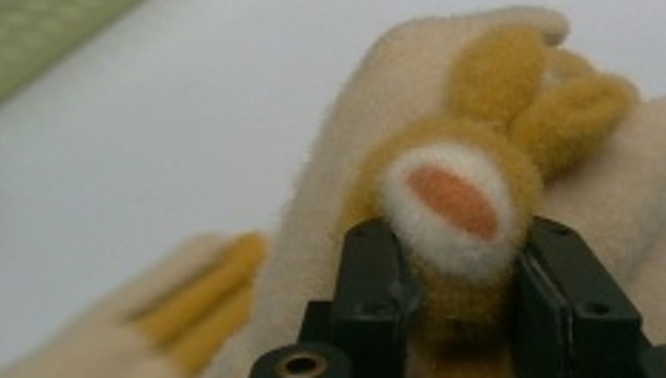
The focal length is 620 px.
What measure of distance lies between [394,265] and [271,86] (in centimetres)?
27.4

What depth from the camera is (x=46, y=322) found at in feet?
0.905

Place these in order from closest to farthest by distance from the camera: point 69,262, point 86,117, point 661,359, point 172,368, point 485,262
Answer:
1. point 661,359
2. point 485,262
3. point 172,368
4. point 69,262
5. point 86,117

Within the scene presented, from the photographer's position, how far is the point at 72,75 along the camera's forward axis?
0.404 meters

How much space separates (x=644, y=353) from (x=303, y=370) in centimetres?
4.1

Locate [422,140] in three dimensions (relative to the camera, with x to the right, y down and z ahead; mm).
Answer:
(17, -9, 113)

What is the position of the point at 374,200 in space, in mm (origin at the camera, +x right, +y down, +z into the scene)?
(8, 2, 116)

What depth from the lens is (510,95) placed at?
128mm

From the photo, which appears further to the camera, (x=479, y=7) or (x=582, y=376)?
(x=479, y=7)

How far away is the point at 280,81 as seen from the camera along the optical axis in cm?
35.4

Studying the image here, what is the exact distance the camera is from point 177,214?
0.987 ft

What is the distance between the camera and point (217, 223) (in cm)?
29.1

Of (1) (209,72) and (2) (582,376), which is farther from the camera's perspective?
(1) (209,72)

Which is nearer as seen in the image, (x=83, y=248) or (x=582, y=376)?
(x=582, y=376)

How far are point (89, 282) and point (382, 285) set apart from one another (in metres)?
0.233

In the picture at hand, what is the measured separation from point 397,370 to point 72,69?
1.261 ft

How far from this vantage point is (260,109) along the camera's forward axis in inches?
13.38

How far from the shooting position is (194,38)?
402 millimetres

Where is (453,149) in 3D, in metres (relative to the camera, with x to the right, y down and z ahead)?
(0.021, -0.007, 0.106)

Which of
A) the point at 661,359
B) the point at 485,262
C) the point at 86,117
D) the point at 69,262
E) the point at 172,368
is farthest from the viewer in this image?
the point at 86,117

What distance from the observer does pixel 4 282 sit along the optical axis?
297mm

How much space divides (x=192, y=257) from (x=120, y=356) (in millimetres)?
51

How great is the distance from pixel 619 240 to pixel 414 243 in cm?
5.3
